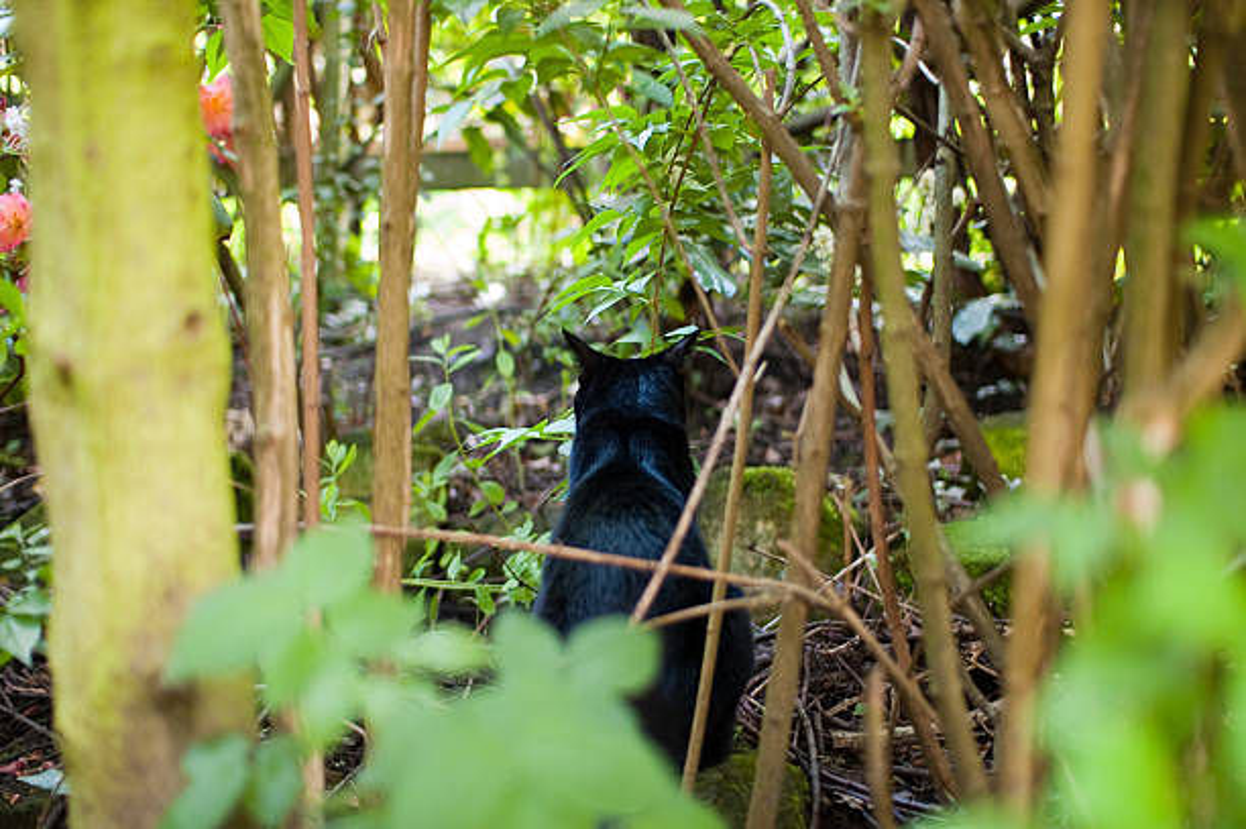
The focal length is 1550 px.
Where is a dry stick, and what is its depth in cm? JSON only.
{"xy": [740, 453], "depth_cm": 130.1}
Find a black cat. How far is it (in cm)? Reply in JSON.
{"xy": [644, 524], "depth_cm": 160.5}
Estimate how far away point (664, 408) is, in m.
1.844
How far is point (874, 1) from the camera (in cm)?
114.3
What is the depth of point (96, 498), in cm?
105.2
